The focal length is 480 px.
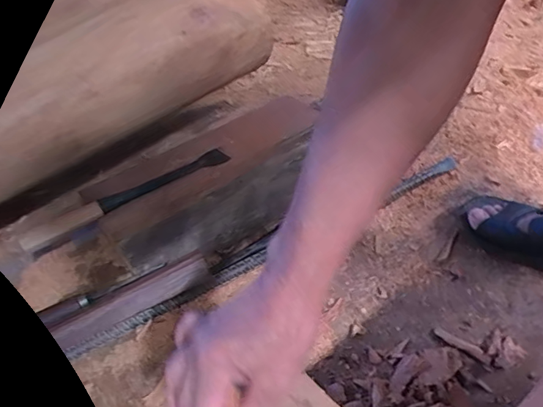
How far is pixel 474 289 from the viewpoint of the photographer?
695 millimetres

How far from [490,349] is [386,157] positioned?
1.434ft

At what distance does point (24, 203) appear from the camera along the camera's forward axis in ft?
2.987

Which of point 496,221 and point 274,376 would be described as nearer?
point 274,376

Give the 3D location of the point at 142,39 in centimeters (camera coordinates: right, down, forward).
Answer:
(-20.4, -25.9, 75.6)

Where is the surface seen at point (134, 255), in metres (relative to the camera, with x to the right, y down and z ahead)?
(-0.205, 0.077, 0.718)

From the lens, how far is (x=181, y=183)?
80.0 cm

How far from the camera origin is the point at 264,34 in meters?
0.921

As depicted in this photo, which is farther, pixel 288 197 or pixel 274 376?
pixel 288 197

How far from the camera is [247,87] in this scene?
3.895 feet

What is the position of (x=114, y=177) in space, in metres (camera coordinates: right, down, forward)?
(-0.281, -0.046, 0.856)

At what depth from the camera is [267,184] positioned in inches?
31.80

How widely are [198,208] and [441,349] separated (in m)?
0.404

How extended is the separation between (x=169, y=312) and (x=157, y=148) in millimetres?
439

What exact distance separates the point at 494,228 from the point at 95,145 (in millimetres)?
642

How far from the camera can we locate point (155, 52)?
76.8 cm

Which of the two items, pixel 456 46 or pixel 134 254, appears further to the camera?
pixel 134 254

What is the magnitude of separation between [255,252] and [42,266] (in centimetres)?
35.6

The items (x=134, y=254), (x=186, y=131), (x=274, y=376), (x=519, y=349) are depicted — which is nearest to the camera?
(x=274, y=376)

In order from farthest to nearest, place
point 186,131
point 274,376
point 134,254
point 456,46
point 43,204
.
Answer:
point 186,131, point 43,204, point 134,254, point 274,376, point 456,46

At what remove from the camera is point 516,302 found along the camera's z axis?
2.206ft

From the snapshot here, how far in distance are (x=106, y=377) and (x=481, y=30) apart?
0.600 m

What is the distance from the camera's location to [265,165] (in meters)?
0.839
